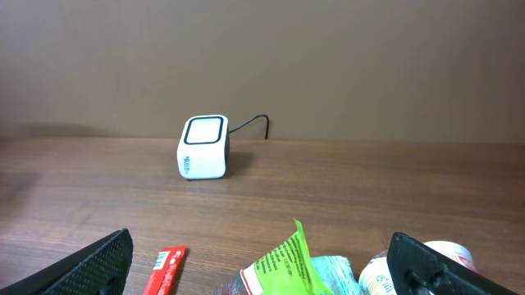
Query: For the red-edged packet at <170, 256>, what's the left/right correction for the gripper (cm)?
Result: left by 11.2 cm
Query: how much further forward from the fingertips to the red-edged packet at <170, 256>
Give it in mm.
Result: 169 mm
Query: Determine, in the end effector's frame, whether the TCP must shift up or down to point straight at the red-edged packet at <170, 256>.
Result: down
